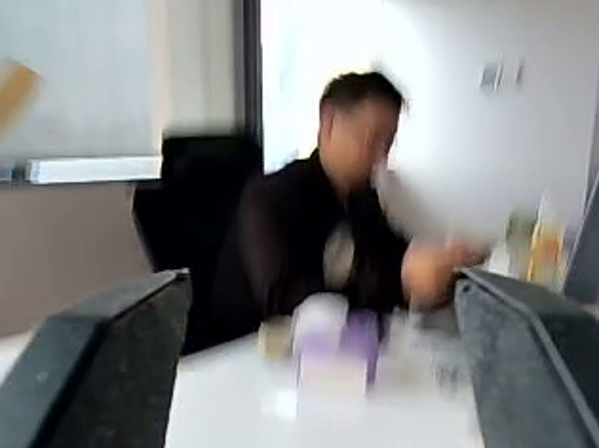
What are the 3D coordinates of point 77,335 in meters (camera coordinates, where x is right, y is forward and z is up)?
(-0.027, 0.071, -0.014)

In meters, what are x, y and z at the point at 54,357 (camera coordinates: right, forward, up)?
(-0.028, 0.068, -0.016)

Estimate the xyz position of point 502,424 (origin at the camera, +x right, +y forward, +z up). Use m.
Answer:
(0.028, 0.077, -0.028)

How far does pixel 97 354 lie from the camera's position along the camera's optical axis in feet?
0.225

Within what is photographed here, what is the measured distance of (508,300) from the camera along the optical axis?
0.252 feet

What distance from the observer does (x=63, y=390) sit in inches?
2.52

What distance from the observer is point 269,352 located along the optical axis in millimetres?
843

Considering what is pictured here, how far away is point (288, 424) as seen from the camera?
0.705 m

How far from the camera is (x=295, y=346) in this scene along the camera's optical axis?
82.3 cm

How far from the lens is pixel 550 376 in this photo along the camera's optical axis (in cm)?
6.2

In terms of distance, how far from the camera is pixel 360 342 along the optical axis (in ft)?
2.649

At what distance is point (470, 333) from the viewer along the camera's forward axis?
0.092 metres
